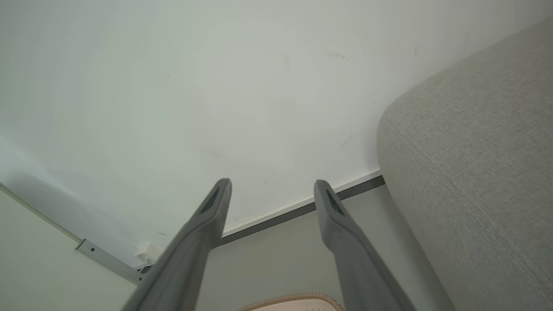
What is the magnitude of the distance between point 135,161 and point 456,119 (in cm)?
81.5

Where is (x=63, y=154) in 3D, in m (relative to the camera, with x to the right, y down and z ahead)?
(-0.718, -0.061, 0.680)

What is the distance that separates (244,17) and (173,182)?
1.797ft

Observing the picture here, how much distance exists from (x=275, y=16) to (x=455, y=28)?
0.397m

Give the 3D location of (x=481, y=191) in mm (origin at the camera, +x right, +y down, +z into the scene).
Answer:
(206, 20, 198)

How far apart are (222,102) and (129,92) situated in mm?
253

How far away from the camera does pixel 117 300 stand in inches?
29.65

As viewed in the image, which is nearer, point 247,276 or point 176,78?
point 176,78

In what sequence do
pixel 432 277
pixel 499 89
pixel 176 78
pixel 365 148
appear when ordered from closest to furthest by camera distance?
pixel 499 89 → pixel 432 277 → pixel 176 78 → pixel 365 148

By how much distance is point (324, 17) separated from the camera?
0.440 metres

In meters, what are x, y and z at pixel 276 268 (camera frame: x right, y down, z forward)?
(0.005, 0.312, 0.678)

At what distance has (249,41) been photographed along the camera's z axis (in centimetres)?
47.4

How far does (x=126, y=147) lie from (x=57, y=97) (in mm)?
221

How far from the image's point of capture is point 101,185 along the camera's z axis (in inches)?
29.65

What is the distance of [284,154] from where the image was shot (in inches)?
25.26

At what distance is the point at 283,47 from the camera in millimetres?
478

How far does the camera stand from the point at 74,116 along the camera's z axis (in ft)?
1.963

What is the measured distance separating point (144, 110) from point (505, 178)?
73.1cm

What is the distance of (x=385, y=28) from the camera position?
0.444 meters

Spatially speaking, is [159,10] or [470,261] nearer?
[470,261]

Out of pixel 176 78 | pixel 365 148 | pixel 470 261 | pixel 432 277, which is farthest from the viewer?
pixel 365 148

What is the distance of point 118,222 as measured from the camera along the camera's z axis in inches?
34.17

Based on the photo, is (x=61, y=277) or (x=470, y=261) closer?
(x=470, y=261)
